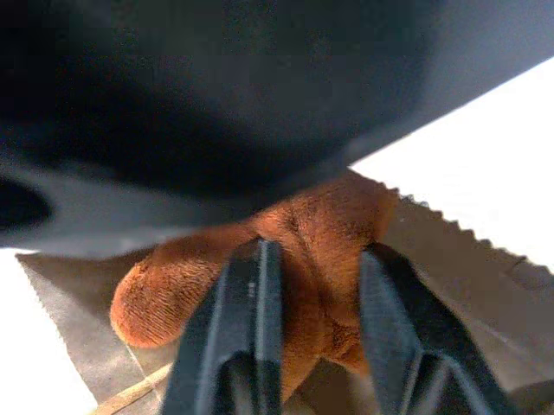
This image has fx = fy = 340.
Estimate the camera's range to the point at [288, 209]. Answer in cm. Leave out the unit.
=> 10.2
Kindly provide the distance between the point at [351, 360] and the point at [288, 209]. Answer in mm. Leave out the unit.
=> 51
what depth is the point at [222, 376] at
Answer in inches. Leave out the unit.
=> 2.3
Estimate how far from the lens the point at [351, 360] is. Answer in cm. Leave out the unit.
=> 10.6
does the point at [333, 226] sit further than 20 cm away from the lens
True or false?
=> False.
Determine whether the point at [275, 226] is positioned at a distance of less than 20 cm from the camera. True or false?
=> True.
